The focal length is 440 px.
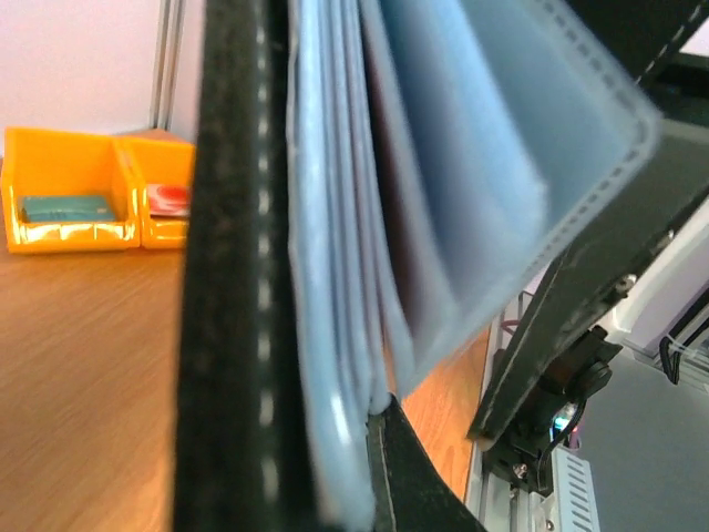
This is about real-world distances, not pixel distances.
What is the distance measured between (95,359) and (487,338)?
1.582 feet

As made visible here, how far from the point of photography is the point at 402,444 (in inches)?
2.75

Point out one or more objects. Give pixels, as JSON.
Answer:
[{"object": "card holder", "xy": [444, 166]}]

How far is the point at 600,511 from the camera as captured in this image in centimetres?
42.3

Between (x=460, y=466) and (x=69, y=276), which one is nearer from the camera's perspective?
(x=460, y=466)

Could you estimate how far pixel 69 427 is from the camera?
32.8 centimetres

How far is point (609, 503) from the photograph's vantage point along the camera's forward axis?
0.434 metres

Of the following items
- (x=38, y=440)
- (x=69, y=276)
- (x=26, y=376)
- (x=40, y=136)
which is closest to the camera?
(x=38, y=440)

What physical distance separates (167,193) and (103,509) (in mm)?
429

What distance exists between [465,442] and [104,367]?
35.4cm

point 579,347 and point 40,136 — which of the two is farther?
point 40,136

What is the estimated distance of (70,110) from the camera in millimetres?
683

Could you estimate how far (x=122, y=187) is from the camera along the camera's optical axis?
509 mm

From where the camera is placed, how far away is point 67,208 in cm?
51.4

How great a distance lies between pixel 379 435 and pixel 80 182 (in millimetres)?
611

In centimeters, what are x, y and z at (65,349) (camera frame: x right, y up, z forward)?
(-25.2, -7.7, 38.0)

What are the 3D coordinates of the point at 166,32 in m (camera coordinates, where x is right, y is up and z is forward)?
(-0.331, 0.413, 0.772)

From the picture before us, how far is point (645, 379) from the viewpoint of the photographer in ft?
2.141
